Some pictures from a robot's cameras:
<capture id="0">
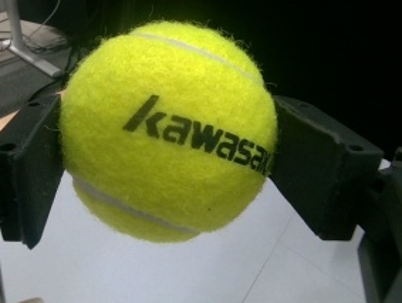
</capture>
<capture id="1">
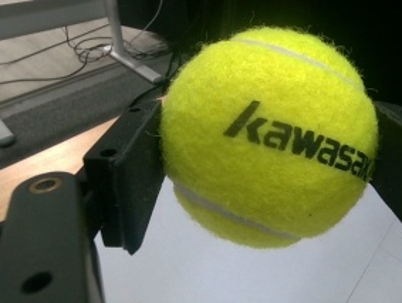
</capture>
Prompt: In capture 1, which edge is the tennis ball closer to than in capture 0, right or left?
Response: right

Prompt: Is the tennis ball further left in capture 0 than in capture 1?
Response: yes

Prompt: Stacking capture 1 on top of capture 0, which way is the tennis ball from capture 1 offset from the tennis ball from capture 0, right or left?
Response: right

